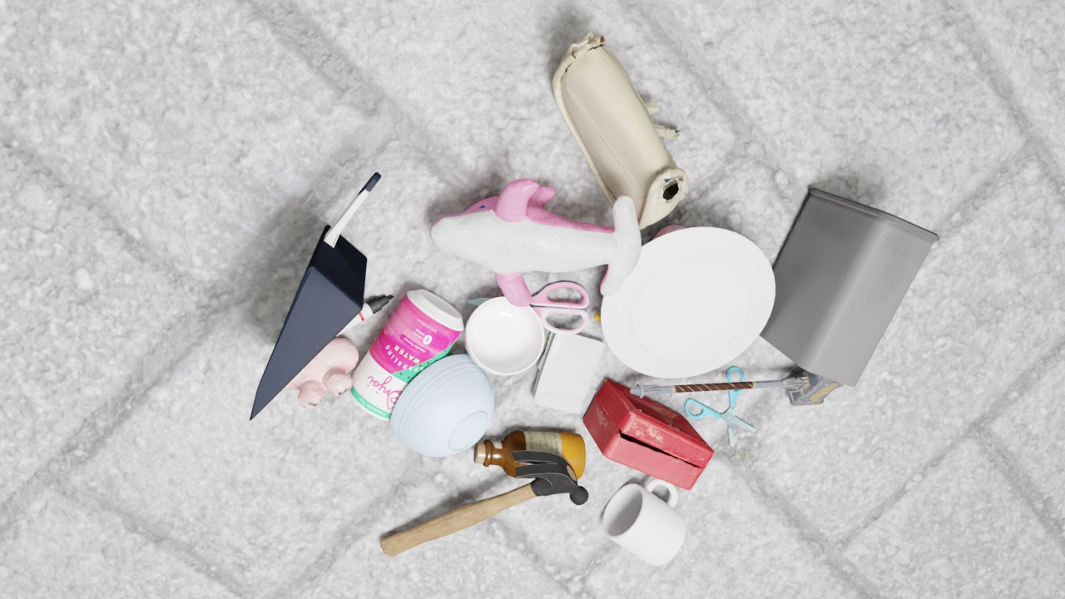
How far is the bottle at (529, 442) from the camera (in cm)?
110.3
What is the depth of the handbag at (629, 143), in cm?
94.3
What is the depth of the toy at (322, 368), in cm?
99.1
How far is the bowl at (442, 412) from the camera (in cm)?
101.6
